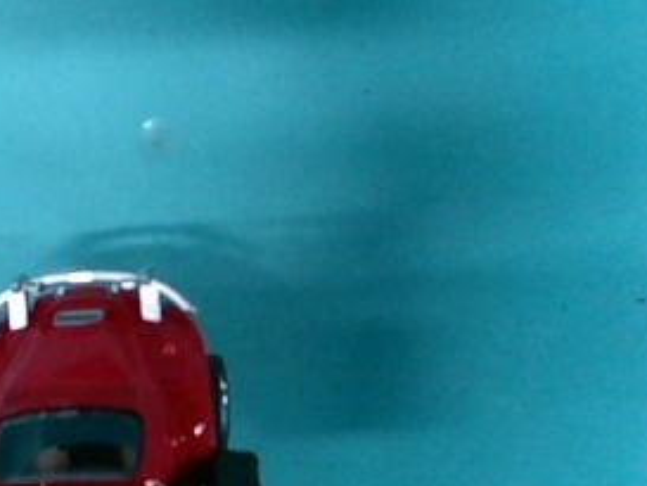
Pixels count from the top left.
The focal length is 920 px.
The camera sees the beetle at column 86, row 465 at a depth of 14.4cm.
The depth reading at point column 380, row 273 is 21.2cm.
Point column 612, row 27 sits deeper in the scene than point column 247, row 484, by 5.0cm.
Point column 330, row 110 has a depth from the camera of 19.3cm.
